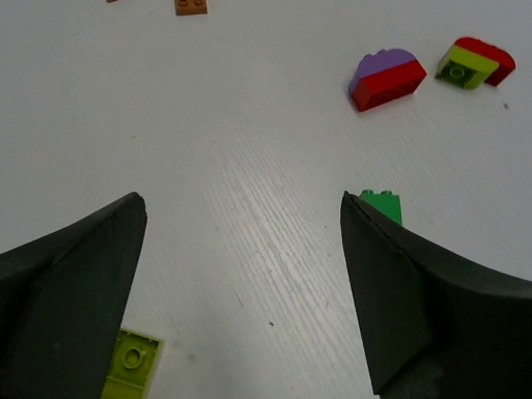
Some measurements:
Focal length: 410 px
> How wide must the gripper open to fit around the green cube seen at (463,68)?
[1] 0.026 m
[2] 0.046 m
[2] 0.046 m
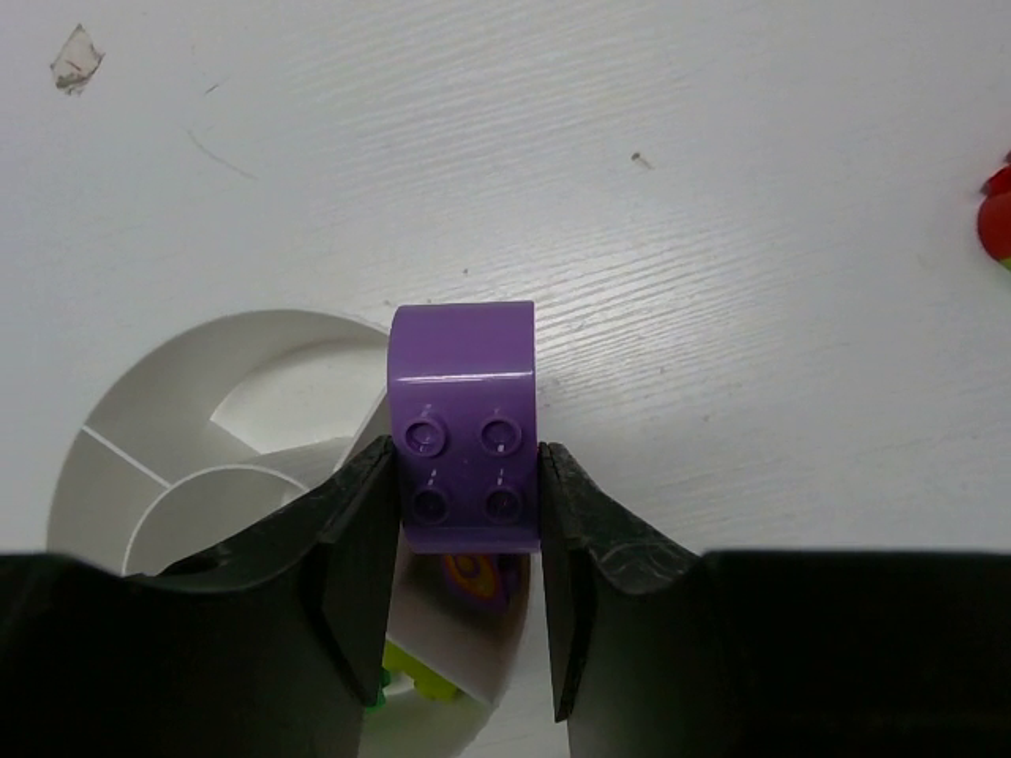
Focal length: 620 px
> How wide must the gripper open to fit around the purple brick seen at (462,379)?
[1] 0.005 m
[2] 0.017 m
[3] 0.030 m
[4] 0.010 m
[3] 0.030 m
